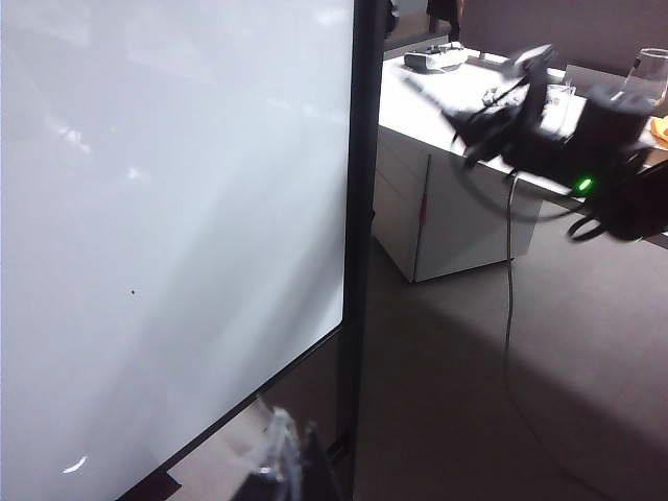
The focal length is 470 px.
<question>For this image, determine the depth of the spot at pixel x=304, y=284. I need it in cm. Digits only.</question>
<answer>61.0</answer>
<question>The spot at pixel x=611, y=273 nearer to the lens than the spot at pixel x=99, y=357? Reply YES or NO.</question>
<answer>NO.</answer>
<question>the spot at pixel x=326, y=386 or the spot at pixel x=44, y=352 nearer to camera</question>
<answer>spot at pixel x=44, y=352</answer>
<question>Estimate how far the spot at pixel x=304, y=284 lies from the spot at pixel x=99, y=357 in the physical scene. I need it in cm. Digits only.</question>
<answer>25.8</answer>
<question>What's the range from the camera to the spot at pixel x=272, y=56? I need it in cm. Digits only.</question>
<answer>42.4</answer>
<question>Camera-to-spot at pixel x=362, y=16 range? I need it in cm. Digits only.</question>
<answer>47.9</answer>
